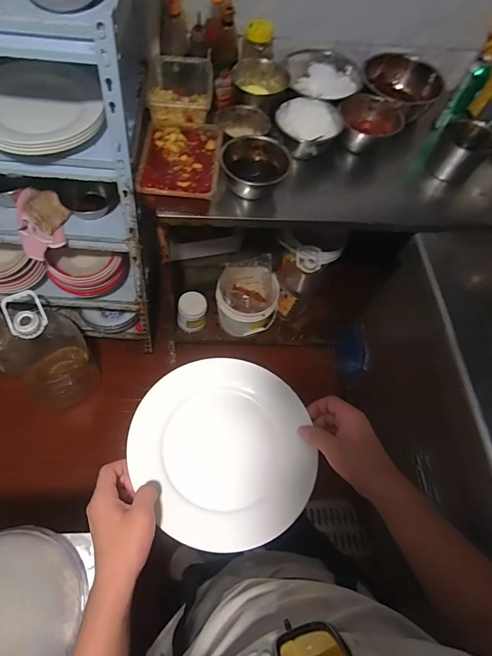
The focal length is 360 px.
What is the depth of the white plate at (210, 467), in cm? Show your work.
Edges: (221, 357), (221, 553)
Actual span ≈ 26.4 cm
Apparent span = 553 − 357 = 196 px
Distance = focal length × actual span ÷ apparent span = 360 × 26.4 ÷ 196 = 48.5 cm
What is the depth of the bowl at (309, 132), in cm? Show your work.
Edges: (274, 125), (343, 125)
Actual span ≈ 18.7 cm
Apparent span = 343 − 274 = 69 px
Distance = focal length × actual span ÷ apparent span = 360 × 18.7 ÷ 69 = 97.6 cm
